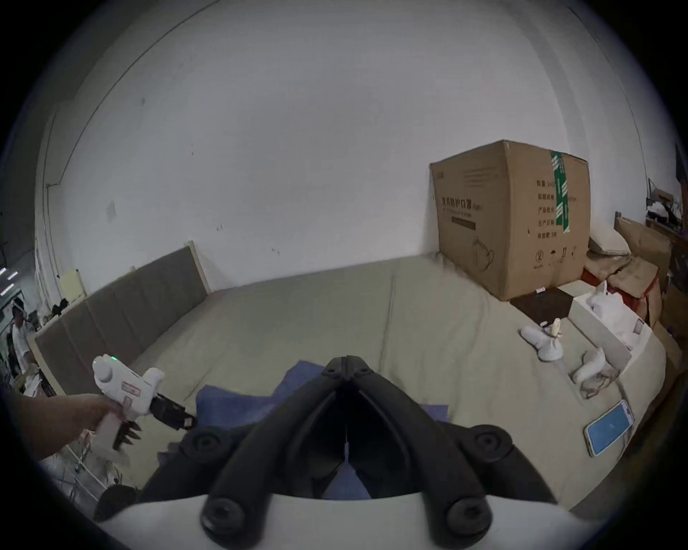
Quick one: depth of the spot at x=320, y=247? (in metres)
1.112 metres
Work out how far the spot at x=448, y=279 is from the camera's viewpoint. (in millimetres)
747 millimetres
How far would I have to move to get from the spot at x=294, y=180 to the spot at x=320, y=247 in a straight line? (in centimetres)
39.0 centimetres
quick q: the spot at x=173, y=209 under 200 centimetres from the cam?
yes
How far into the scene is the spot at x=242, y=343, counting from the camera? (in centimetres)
59.9 centimetres
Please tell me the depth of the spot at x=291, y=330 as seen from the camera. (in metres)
0.631 metres
